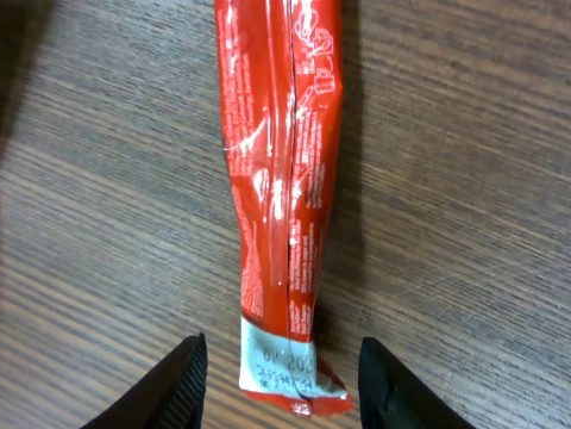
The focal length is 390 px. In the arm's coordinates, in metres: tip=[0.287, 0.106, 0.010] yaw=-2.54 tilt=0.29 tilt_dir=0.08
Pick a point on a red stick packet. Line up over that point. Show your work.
Red stick packet: at (278, 36)
Going straight down, the gripper lands at: (285, 344)
Gap right in the image ~ -0.004 m
Gap up in the image ~ 0.074 m
Image right, in the arm's axes = (cos(yaw), sin(yaw)) = (cos(-2.54), sin(-2.54)) = (-0.824, -0.566)
Image up, in the arm's axes = (-sin(yaw), cos(yaw)) = (0.566, -0.824)
Move = gap right * image right + gap up * image up = -0.004 * (-0.824, -0.566) + 0.074 * (0.566, -0.824) = (0.045, -0.059) m
Target = tip + move = (0.287, 0.106) + (0.045, -0.059) = (0.332, 0.047) m
Length of the move = sqrt(0.045**2 + (-0.059)**2) = 0.074 m
Lined up to begin with (within 0.02 m)? 0.074 >= 0.02, so no
